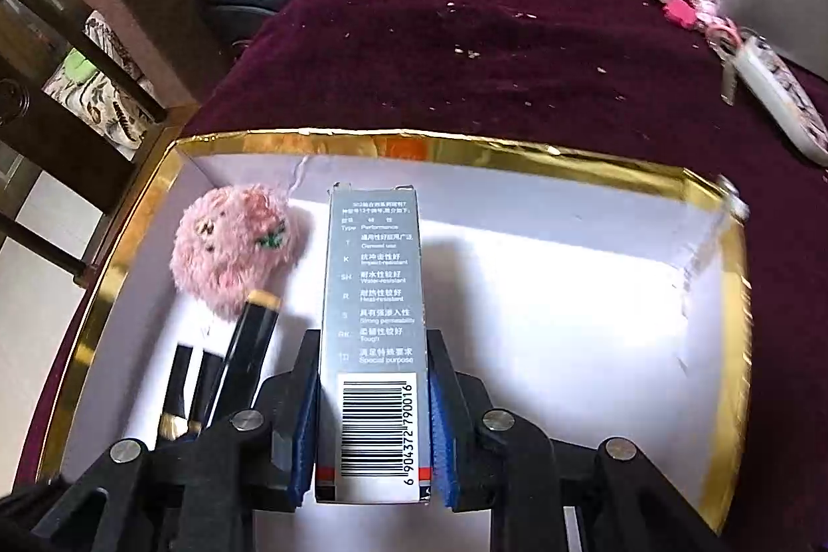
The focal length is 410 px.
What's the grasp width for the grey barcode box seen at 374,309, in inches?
About 1.1 in.

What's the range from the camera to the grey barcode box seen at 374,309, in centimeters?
Around 10.8 cm.

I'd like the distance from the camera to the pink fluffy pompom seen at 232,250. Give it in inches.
The depth is 6.0 in.

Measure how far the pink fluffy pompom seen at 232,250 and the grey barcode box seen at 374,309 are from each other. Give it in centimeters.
It's about 7.3 cm.

